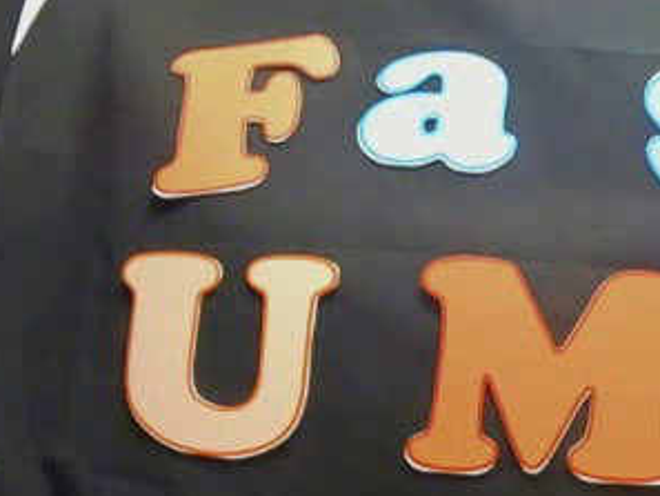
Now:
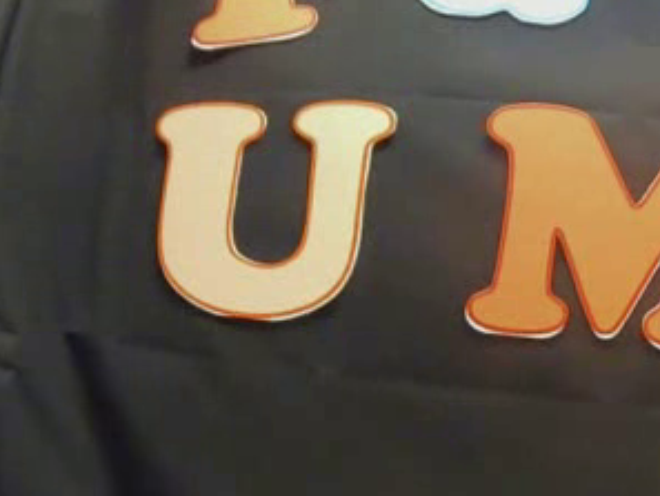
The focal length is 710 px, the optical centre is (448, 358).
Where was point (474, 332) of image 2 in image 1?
[413, 470]
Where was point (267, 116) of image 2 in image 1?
[223, 267]
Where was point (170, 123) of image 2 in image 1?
[134, 270]
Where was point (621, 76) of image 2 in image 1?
[546, 222]
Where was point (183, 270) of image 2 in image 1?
[149, 410]
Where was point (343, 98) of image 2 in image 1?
[291, 252]
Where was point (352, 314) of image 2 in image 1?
[302, 453]
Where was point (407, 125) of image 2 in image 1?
[349, 278]
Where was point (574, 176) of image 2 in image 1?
[501, 325]
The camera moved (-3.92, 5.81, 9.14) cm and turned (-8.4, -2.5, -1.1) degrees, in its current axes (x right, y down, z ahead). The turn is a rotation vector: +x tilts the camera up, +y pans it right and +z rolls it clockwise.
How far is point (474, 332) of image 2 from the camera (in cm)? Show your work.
Match in image 1: (413, 470)
Lens distortion: too large to triangulate
Estimated depth ~ 87.4 cm
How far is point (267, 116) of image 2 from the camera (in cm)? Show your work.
Match in image 1: (223, 267)
Lens distortion: too large to triangulate
Estimated depth ~ 87.2 cm
